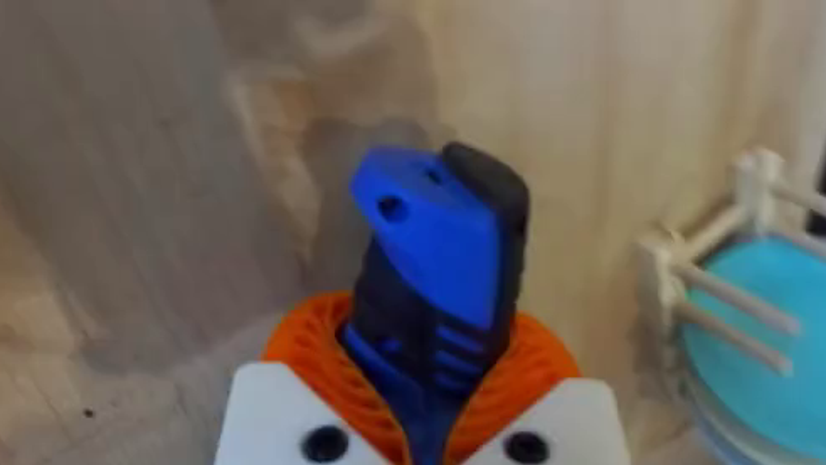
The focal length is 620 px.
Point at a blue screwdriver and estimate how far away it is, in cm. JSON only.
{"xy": [436, 253], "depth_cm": 16.0}
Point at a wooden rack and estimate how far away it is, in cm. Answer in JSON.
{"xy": [720, 322], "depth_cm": 28.2}
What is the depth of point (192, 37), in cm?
14.9
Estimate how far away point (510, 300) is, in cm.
16.2
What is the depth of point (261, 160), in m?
0.172
